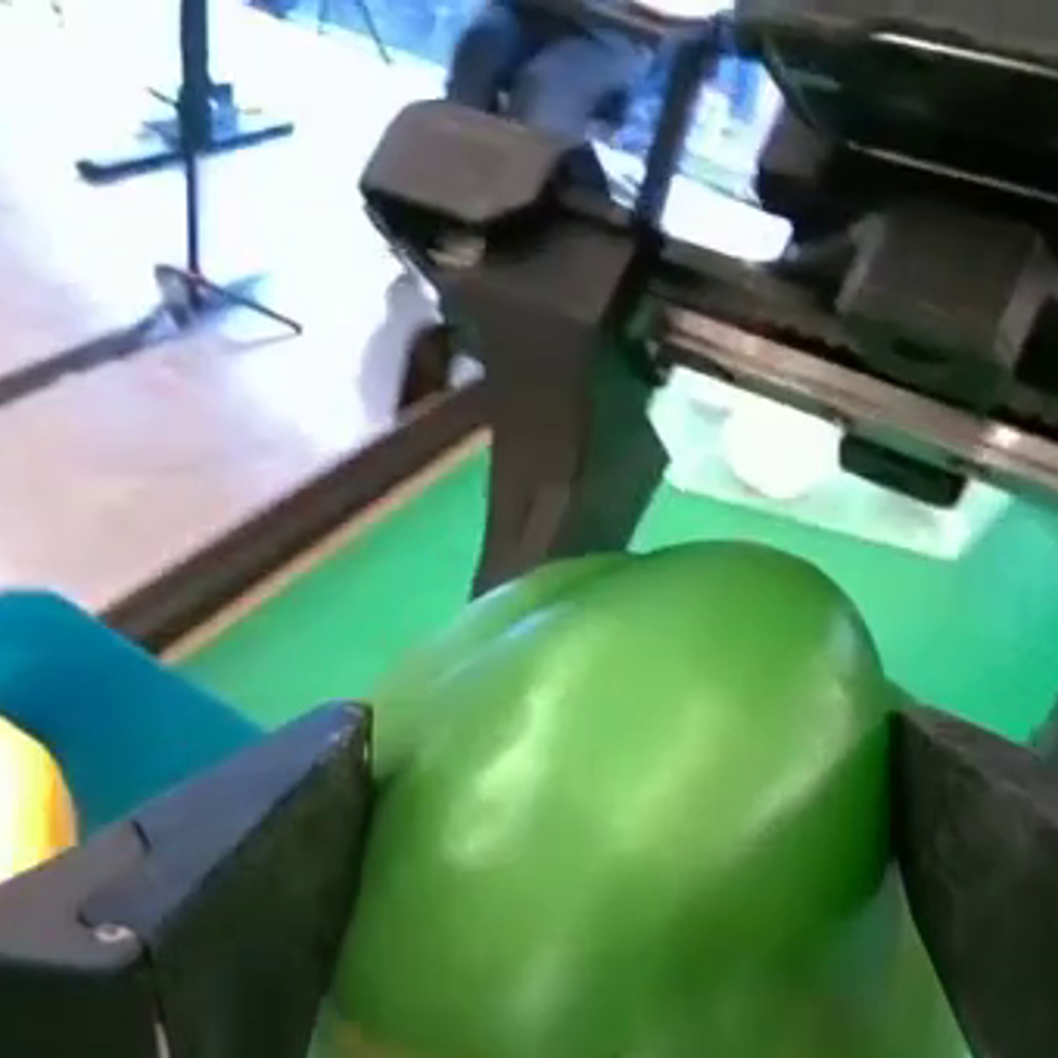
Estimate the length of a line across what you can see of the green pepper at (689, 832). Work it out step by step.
Physical size ~ 5.1 cm
Endpoints: (371, 832), (888, 832)
Size in pixels = 888 - 371 = 517 px
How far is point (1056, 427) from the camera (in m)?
0.14
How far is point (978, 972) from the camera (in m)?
0.09
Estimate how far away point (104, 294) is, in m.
2.09
